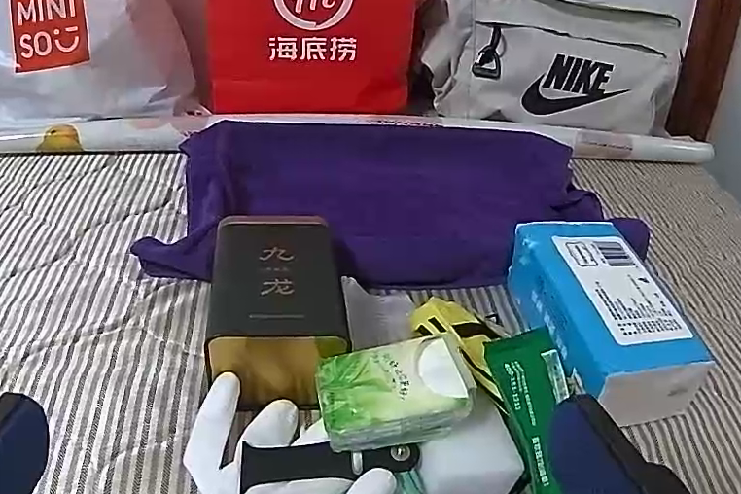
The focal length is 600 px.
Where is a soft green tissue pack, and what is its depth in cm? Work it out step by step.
Location: (393, 392)
Edges: (321, 411), (474, 377)
Apparent size = sqrt((474 - 321)**2 + (411 - 377)**2) = 157 px
Real size ~ 7.8 cm
Distance from the camera = focal length * real size / apparent size = 600 * 7.8 / 157 = 29.8 cm
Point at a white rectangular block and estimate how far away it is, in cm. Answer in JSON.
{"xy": [476, 468], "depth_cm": 28.1}
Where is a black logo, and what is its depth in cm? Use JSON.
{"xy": [561, 71], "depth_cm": 62.2}
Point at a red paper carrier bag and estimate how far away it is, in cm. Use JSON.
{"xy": [310, 11], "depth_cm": 61.0}
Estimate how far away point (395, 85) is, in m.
0.663
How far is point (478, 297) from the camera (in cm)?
44.1
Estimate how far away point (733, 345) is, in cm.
38.7
